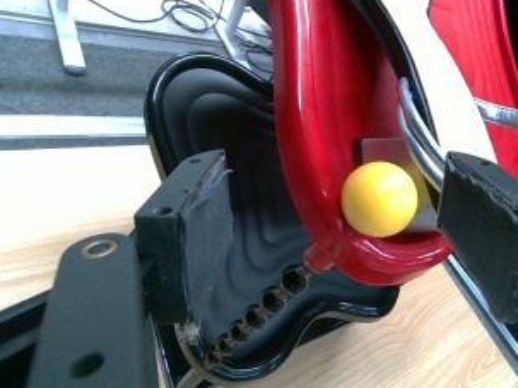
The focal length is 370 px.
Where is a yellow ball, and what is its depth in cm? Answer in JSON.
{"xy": [380, 197], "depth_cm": 14.6}
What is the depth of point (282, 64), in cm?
17.3
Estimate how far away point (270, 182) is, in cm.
39.6
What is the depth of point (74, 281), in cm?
6.2
